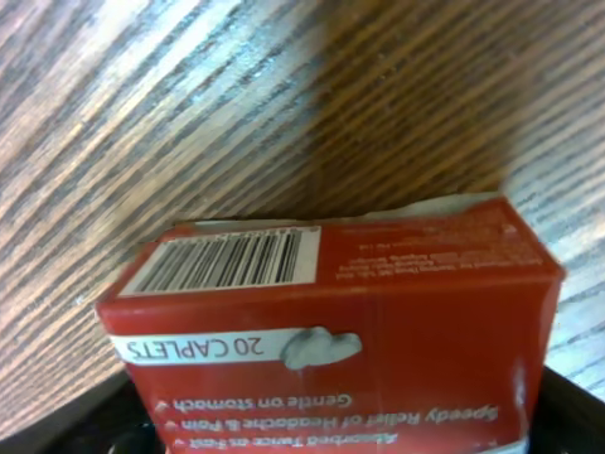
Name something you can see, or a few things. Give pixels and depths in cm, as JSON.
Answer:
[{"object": "box", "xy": [337, 314], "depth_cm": 5.9}]

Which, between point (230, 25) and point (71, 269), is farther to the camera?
point (71, 269)

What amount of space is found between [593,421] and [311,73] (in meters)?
0.072

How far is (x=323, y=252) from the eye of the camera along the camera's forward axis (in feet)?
0.226

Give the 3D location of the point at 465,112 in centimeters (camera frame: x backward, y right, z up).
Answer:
(-7.3, 3.0, 2.1)

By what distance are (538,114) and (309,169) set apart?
0.145ft

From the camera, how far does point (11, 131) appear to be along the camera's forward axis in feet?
0.274

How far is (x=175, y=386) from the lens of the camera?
68mm

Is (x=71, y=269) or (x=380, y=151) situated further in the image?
(x=71, y=269)

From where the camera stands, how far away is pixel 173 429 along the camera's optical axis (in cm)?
7.3

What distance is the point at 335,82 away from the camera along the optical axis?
0.073 meters

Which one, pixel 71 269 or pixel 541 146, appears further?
pixel 71 269

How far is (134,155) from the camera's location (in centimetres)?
8.4

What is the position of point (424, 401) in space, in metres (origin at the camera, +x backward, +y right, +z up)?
(-0.065, 0.020, -0.028)

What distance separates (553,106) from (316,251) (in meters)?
0.051

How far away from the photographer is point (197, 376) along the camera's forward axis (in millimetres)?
67

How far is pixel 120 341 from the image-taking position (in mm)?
65
